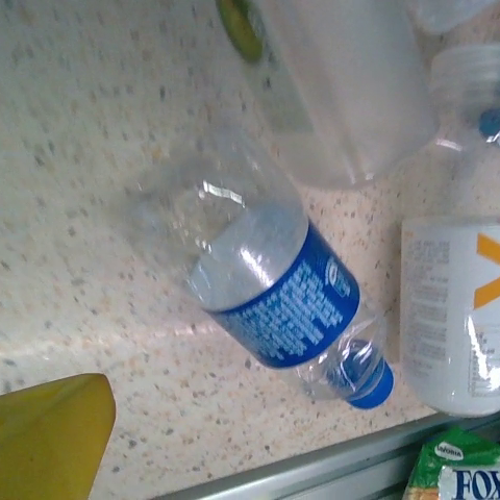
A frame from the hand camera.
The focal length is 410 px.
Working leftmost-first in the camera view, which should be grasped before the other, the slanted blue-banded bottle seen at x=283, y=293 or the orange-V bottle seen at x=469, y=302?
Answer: The slanted blue-banded bottle.
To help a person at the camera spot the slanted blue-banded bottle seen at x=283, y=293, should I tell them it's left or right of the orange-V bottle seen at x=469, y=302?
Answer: Left.
